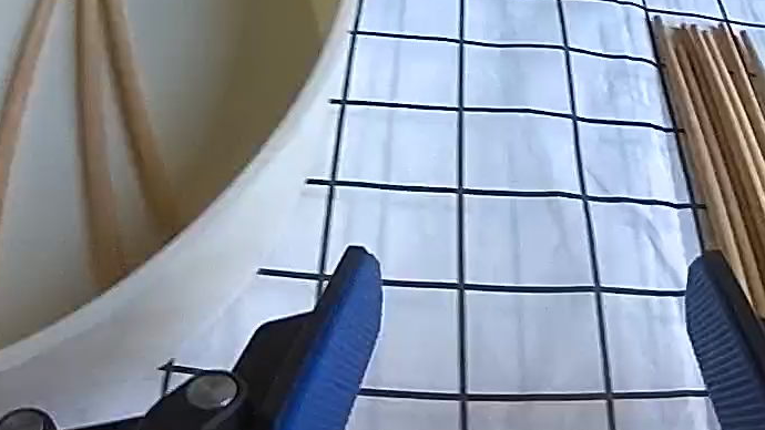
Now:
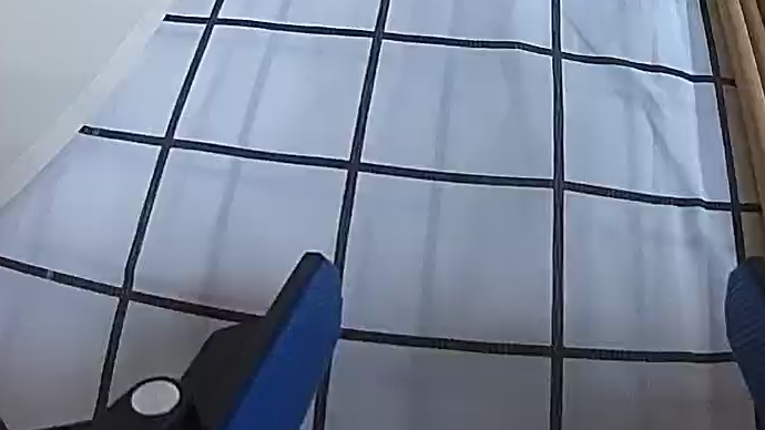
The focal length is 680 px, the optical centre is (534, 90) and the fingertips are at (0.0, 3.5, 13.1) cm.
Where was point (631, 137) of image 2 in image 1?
[639, 252]
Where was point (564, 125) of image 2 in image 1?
[596, 249]
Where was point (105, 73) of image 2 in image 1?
[254, 212]
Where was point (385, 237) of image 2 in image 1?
[488, 333]
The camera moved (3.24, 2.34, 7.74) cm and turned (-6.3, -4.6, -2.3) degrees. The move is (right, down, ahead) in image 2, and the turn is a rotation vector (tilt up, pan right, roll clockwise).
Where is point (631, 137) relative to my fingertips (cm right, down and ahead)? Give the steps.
Same point in image 1: (639, 252)
Lens distortion: small
Corrected for the turn = (639, 252) rotated by (6.3, 4.6, 2.3) degrees = (688, 182)
Disparity in x = 688 - 631 = 57 px
Pixels from centre = 688 - 534 = 154 px
Depth = (focal length × move right - pixels from centre × move ahead) / disparity = (680 × 3.24 - 154 × 7.74) / 57 = (2203.2 - 1191.96) / 57 = 1011.24 / 57 = 17.7 cm
Right of the camera = (x - centre x) × depth / focal length = (631 - 534) × 17.7 / 680 = 2.5 cm
Down from the camera = (y - centre y) × depth / focal length = (137 - 90) × 17.7 / 680 = 1.2 cm
From the fingertips = (right, down, depth) - fingertips = (2.5, 1.2, 17.7) - (0.0, 3.5, 13.1) = (2.5, -2.3, 4.6) cm
Between the fingers? no
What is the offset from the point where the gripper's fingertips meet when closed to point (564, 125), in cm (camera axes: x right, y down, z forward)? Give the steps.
Same point in image 1: (596, 249)
Lens distortion: small
Corrected for the turn = (596, 249) rotated by (6.3, 4.6, 2.3) degrees = (645, 176)
Disparity in x = 645 - 564 = 81 px
Pixels from centre = 645 - 534 = 111 px
Depth = (focal length × move right - pixels from centre × move ahead) / disparity = (680 × 3.24 - 111 × 7.74) / 81 = (2203.2 - 859.14) / 81 = 1344.06 / 81 = 16.6 cm
Right of the camera = (x - centre x) × depth / focal length = (564 - 534) × 16.6 / 680 = 0.7 cm
Down from the camera = (y - centre y) × depth / focal length = (125 - 90) × 16.6 / 680 = 0.9 cm
From the fingertips = (right, down, depth) - fingertips = (0.7, 0.9, 16.6) - (0.0, 3.5, 13.1) = (0.7, -2.6, 3.5) cm
Between the fingers? no
